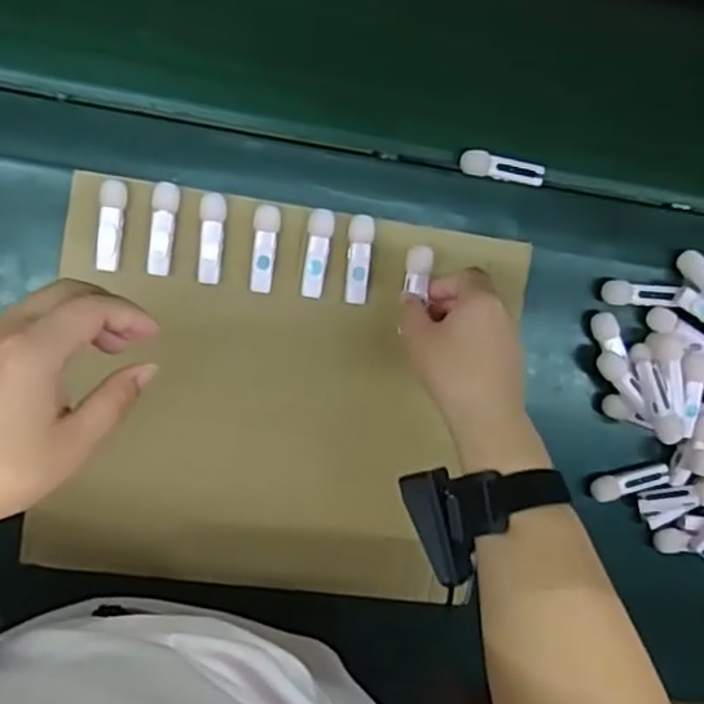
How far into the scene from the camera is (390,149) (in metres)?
0.60

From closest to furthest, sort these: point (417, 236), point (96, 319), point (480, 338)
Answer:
point (96, 319)
point (480, 338)
point (417, 236)

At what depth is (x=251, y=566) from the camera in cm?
59.6

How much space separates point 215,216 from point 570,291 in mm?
288

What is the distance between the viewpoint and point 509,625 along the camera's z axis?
411 mm

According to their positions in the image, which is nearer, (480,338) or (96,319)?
(96,319)

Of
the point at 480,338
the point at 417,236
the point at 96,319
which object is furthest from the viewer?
the point at 417,236

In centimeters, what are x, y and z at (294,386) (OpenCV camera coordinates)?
(-4.4, 2.6, 58.4)

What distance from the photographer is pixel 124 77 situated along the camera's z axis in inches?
25.01

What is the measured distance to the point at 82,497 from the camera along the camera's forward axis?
1.868ft

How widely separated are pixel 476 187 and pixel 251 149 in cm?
17.5

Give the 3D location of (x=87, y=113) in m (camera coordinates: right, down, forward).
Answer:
(-0.196, -0.177, 0.552)

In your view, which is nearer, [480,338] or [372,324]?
[480,338]

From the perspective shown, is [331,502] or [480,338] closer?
[480,338]

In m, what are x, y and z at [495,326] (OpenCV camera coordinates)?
(0.090, -0.016, 0.479)

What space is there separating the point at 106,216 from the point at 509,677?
0.39 metres

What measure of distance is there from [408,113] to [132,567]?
1.369 ft

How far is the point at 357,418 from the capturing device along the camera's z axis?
58.8 centimetres

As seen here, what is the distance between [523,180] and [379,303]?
0.15 metres

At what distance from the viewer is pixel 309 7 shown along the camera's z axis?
585 millimetres

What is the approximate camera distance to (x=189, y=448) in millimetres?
583

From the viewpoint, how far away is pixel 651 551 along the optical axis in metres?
0.64

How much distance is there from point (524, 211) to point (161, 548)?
0.39 metres
